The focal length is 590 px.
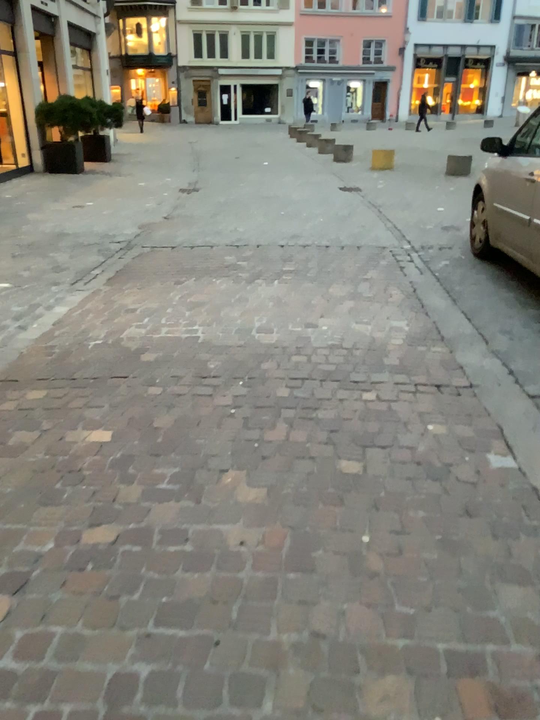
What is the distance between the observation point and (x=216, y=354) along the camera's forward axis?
11.2 ft

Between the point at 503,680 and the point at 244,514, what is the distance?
3.00 ft

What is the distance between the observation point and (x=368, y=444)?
8.28ft

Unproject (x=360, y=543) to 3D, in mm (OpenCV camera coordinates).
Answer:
(297, 620, 1930)

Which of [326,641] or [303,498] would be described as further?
[303,498]

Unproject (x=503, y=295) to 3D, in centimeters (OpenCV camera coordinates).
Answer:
(183, -44, 463)

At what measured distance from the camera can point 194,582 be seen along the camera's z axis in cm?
175

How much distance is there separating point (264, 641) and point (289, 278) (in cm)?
367

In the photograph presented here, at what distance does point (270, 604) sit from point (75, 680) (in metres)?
0.54

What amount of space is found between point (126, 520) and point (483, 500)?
4.21ft

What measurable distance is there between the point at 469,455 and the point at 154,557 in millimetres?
1361

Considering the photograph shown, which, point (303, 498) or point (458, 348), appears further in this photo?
point (458, 348)

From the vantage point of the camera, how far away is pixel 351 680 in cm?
146

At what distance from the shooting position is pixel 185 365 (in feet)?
10.7

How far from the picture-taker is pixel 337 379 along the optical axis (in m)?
3.13

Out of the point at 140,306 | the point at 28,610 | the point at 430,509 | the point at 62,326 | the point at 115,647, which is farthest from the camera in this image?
the point at 140,306

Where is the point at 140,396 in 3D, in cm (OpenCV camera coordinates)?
(-63, 22, 291)

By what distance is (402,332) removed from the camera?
384 centimetres

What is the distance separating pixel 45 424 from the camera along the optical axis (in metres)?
2.67

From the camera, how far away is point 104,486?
2211 mm

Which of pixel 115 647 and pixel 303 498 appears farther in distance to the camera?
pixel 303 498

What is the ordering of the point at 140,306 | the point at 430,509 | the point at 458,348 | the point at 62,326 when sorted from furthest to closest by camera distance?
the point at 140,306
the point at 62,326
the point at 458,348
the point at 430,509

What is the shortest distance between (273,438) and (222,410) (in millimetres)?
343
